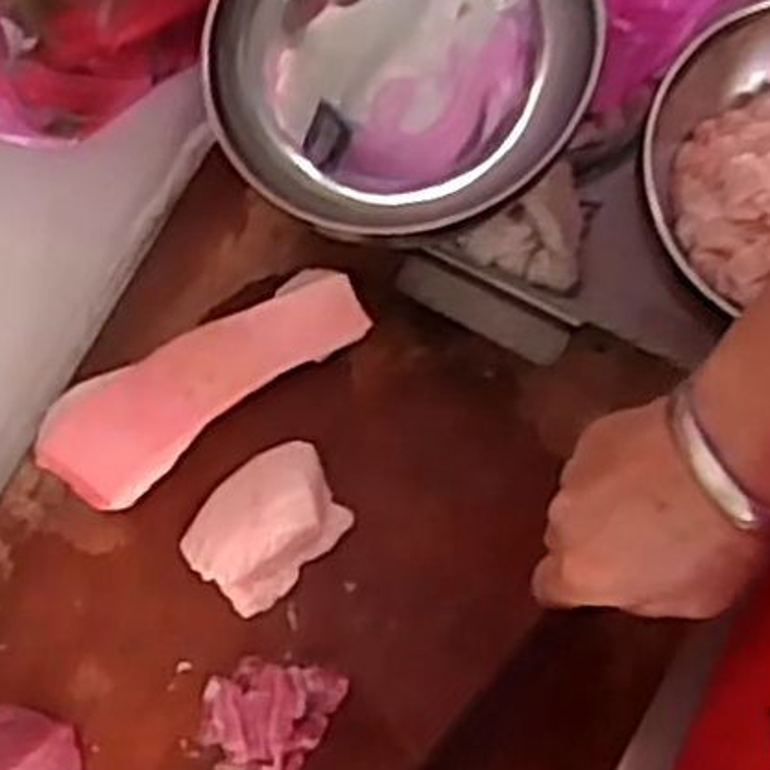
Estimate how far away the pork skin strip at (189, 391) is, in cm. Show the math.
Opposite edges: (61, 480), (347, 275)
Actual size ≈ 16.1 cm
Size in the image = √((347 - 61)² + (480 - 275)²) = 352 px
Focal length ≈ 1190 px
Distance from the camera = focal length · actual size / size in the image = 1190 · 16.1 / 352 = 54.4 cm
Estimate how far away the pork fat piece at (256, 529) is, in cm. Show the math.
Opposite edges: (193, 572), (316, 449)
Actual size ≈ 7.8 cm
Size in the image = √((316 - 193)² + (572 - 449)²) = 174 px
Distance from the camera = focal length · actual size / size in the image = 1190 · 7.8 / 174 = 53.3 cm
